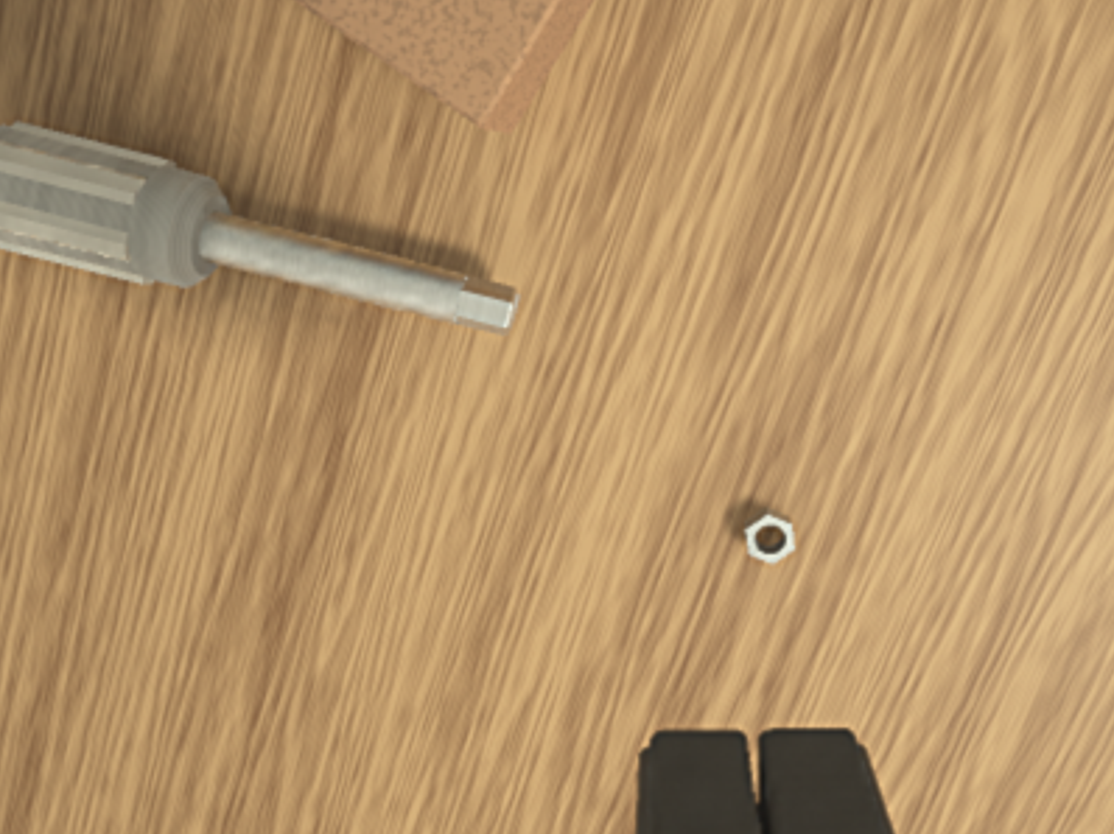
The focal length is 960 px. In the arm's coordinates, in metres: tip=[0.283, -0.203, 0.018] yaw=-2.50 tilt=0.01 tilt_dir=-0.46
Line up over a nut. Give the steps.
Nut: pixel (773, 549)
Where the gripper would land: (713, 495)
Error right in the image ≈ 0.012 m
Error up in the image ≈ -0.011 m
Image right, in the arm's axes = (cos(yaw), sin(yaw)) = (cos(-2.50), sin(-2.50)) = (-0.801, -0.598)
Image up, in the arm's axes = (-sin(yaw), cos(yaw)) = (0.598, -0.801)
Move = error right * image right + error up * image up = 0.012 * (-0.801, -0.598) + (-0.011) * (0.598, -0.801) = (-0.016, 0.002) m
Goal = tip + move = (0.283, -0.203) + (-0.016, 0.002) = (0.267, -0.201) m
Distance to move = sqrt((-0.016)^2 + 0.002^2) = 0.016 m
Already lined up (within 0.02 m)? 0.016 < 0.02, so yes
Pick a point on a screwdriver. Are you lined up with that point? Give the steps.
Screwdriver: pixel (180, 228)
Where the gripper would land: (713, 495)
Error right in the image ≈ -0.097 m
Error up in the image ≈ 0.060 m
Image right, in the arm's axes = (cos(yaw), sin(yaw)) = (cos(-2.50), sin(-2.50)) = (-0.801, -0.598)
Image up, in the arm's axes = (-sin(yaw), cos(yaw)) = (0.598, -0.801)
Move = error right * image right + error up * image up = -0.097 * (-0.801, -0.598) + 0.060 * (0.598, -0.801) = (0.114, 0.010) m
Goal = tip + move = (0.283, -0.203) + (0.114, 0.010) = (0.397, -0.193) m
Distance to move = sqrt(0.114^2 + 0.010^2) = 0.114 m
Lined up (within 0.02 m)? 0.114 >= 0.02, so no
